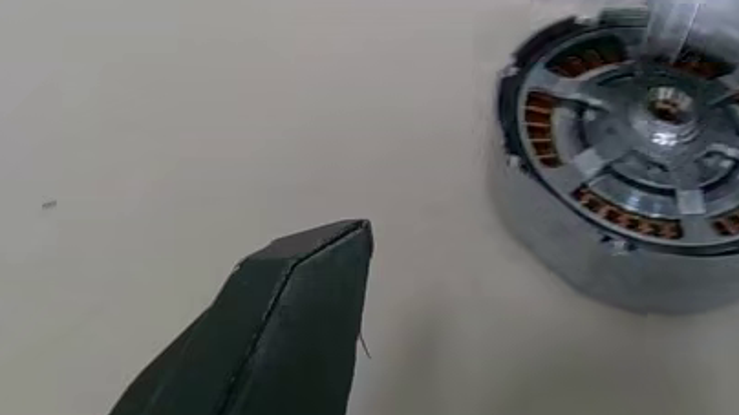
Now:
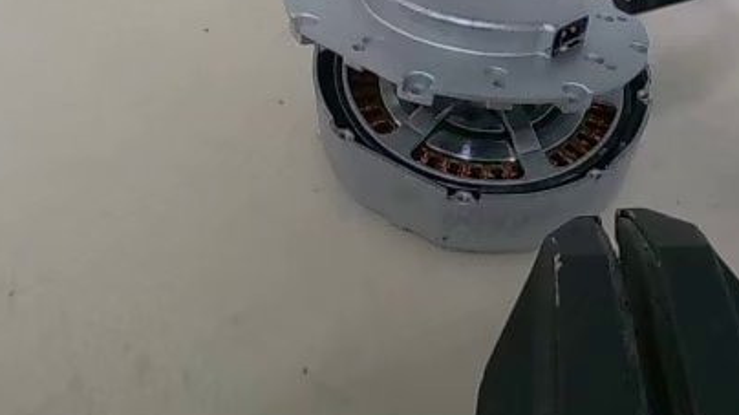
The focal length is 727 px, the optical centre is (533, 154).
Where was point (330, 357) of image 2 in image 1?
[491, 399]
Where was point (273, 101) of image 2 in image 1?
[439, 133]
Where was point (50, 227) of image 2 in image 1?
[227, 239]
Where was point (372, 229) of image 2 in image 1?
[533, 271]
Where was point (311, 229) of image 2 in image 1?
[474, 265]
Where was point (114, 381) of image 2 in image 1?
hidden
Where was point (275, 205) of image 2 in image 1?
[439, 238]
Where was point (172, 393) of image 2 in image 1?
out of view
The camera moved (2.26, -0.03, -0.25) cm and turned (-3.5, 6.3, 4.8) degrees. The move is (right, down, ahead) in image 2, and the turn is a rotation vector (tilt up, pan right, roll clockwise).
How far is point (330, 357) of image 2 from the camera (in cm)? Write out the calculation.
In image 1: (491, 399)
Lens distortion: small
Corrected for the turn = (491, 399) rotated by (3.5, -6.3, -4.8) degrees = (430, 359)
Shift in x = 430 - 330 = 100 px
Pixels from centre = 430 - 533 = -103 px
Depth = (focal length · move right - pixels from centre · move ahead) / shift = (727 · 2.26 - (-103) · (-0.25)) / 100 = (1643.02 - 25.75) / 100 = 1617.27 / 100 = 16.2 cm
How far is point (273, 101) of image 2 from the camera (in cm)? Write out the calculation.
In image 1: (439, 133)
Lens distortion: small
Corrected for the turn = (439, 133) rotated by (3.5, -6.3, -4.8) degrees = (352, 99)
Shift in x = 352 - 273 = 79 px
Pixels from centre = 352 - 533 = -181 px
Depth = (focal length · move right - pixels from centre · move ahead) / shift = (727 · 2.26 - (-181) · (-0.25)) / 79 = (1643.02 - 45.25) / 79 = 1597.77 / 79 = 20.2 cm
